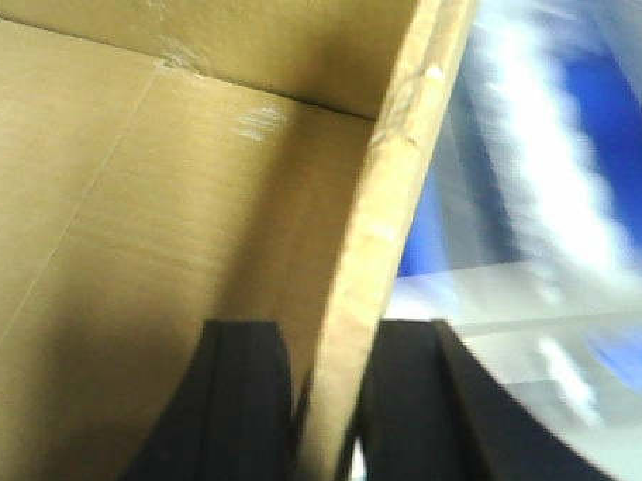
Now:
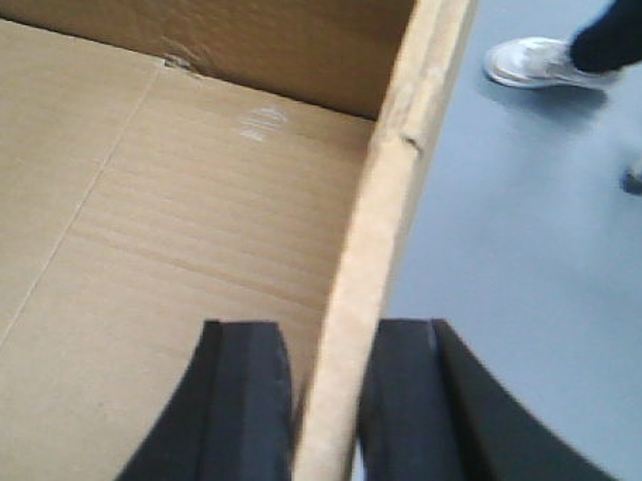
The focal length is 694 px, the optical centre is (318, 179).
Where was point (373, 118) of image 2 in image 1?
[372, 118]
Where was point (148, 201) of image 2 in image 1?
[146, 204]
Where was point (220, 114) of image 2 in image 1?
[219, 116]
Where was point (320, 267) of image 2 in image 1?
[319, 271]
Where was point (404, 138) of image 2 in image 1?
moved
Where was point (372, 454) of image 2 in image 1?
on the gripper
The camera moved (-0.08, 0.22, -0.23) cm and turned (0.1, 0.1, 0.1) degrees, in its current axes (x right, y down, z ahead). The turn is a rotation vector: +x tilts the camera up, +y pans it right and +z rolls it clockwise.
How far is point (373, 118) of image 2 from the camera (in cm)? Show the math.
Match in image 1: (372, 118)
Lens distortion: small
Corrected for the turn = (372, 118) rotated by (-0.1, -0.1, -0.1) degrees = (371, 119)
Shift in x = 371 - 373 = -2 px, too small to triangulate
Depth: about 36.1 cm
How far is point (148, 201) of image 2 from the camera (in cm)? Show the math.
Match in image 1: (146, 204)
Lens distortion: small
Corrected for the turn = (146, 204) rotated by (-0.1, -0.1, -0.1) degrees = (145, 206)
Shift in y = 206 - 201 = 5 px, too small to triangulate
Depth: about 33.4 cm
